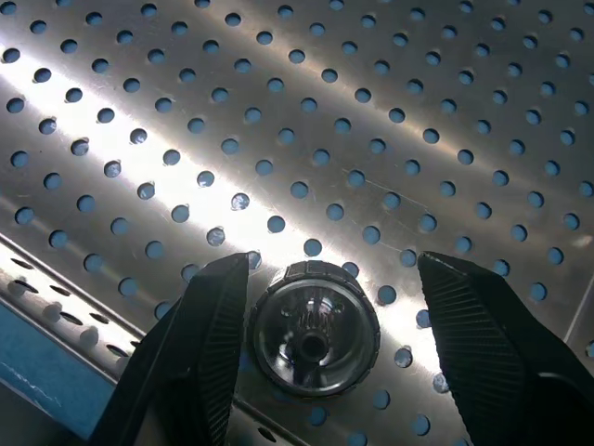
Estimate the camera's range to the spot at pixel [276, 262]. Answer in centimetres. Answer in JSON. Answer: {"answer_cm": 14.5}
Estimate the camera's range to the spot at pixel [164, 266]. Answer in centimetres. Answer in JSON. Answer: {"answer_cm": 14.1}
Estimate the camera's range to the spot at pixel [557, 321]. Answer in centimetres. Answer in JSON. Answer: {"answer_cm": 14.9}
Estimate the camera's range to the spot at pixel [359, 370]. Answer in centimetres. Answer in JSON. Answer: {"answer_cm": 11.1}
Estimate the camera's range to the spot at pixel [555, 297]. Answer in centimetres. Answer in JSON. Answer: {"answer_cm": 15.1}
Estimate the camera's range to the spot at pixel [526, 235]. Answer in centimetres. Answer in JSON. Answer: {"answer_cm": 15.5}
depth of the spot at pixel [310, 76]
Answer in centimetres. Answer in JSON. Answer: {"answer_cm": 16.3}
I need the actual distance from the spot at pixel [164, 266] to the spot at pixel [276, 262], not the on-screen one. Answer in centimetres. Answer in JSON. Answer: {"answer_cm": 4.3}
